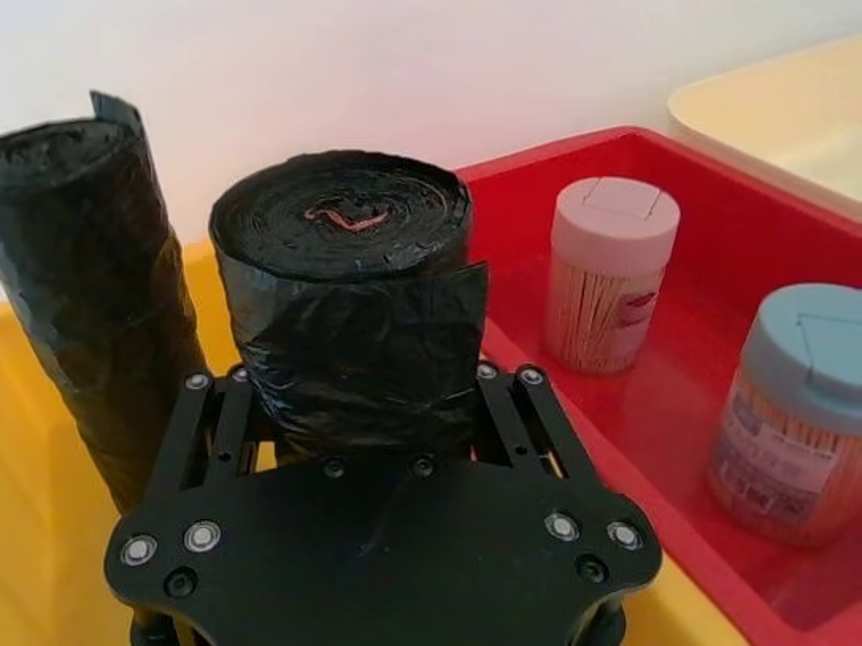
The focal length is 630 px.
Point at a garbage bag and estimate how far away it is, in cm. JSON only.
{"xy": [356, 297], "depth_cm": 11.1}
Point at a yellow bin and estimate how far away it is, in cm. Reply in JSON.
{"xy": [24, 511], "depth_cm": 22.5}
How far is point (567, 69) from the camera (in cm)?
40.1
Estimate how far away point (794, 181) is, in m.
0.280
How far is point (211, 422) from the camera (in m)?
0.149
